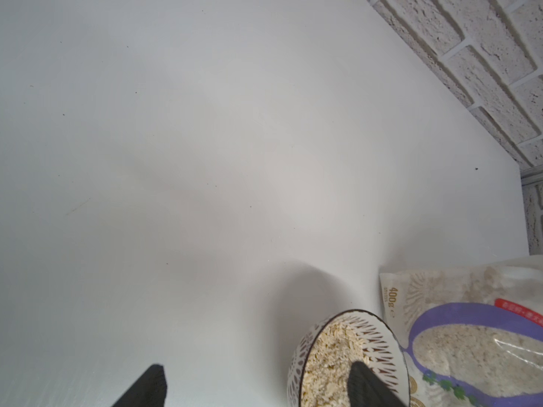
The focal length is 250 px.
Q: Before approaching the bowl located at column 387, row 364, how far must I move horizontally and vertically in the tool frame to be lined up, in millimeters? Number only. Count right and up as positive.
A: (108, -106)
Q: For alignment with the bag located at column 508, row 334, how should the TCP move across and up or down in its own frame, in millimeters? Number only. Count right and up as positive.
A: (204, -78)
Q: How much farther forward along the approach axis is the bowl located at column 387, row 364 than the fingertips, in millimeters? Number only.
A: 78
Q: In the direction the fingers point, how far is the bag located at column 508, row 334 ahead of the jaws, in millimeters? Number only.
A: 83
